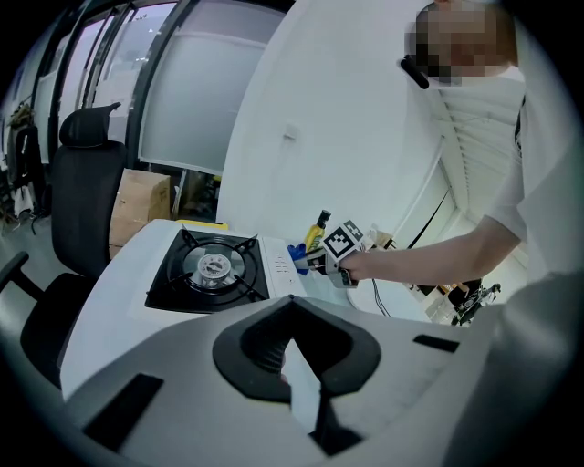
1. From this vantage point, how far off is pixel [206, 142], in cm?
Pixel [206, 142] sits about 94.4 cm away.
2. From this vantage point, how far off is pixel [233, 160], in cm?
Pixel [233, 160] sits about 82.3 cm away.
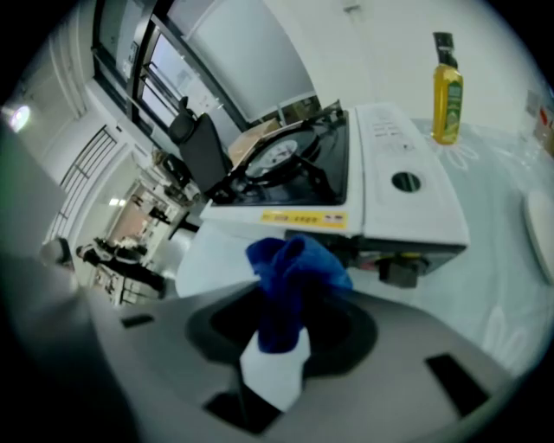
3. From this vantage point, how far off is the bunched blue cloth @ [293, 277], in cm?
The bunched blue cloth @ [293, 277] sits about 8.3 cm away.
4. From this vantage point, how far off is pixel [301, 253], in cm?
Pixel [301, 253] sits about 8.4 cm away.
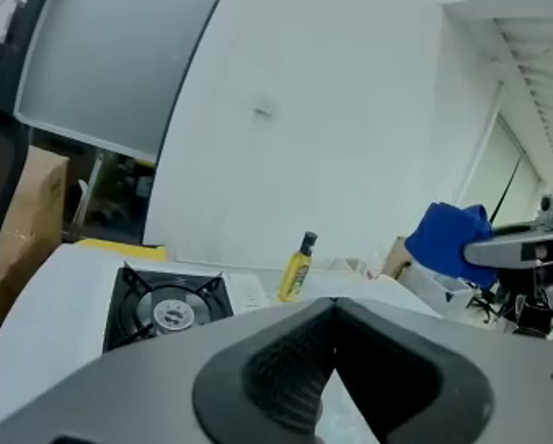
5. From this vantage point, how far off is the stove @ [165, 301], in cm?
The stove @ [165, 301] sits about 44.1 cm away.
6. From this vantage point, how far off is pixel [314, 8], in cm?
Pixel [314, 8] sits about 88.1 cm away.
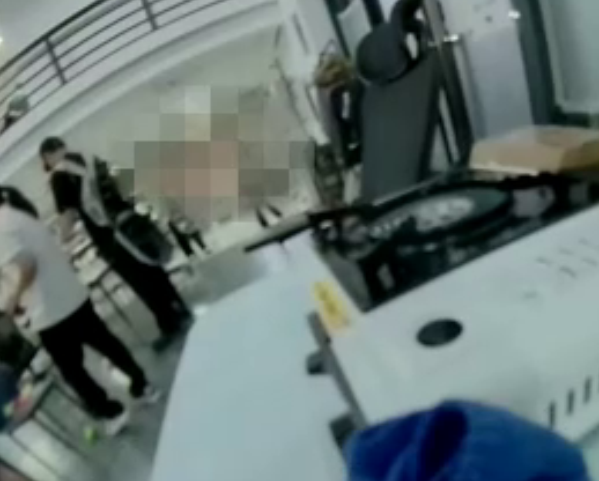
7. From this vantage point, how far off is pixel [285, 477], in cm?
Pixel [285, 477] sits about 19.7 cm away.
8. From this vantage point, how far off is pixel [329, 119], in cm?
Pixel [329, 119] sits about 299.6 cm away.
